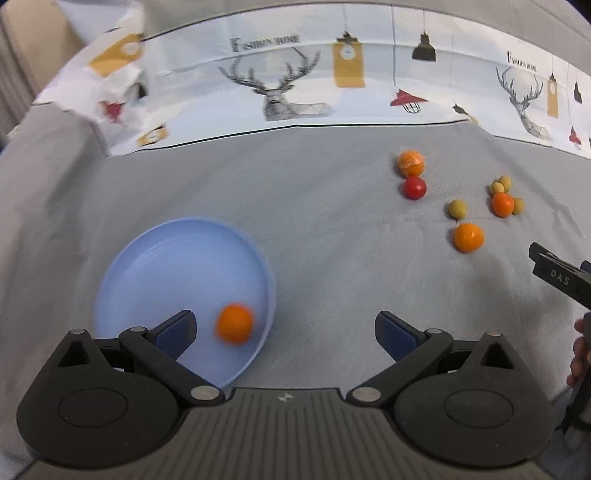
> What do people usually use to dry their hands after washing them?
A towel
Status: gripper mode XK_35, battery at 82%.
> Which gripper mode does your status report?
XK_35
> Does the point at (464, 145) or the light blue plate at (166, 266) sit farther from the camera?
The point at (464, 145).
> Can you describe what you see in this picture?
A black gripper reaches over a grey covering with a light blue plate holding one small orange item, while more small round orange, red and yellowish-green items lie to the right and part of another gripper shows at the edge.
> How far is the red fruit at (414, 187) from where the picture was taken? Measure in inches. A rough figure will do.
13 inches.
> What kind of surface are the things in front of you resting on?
A grey cloth-like covering
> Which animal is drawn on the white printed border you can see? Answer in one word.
Deer
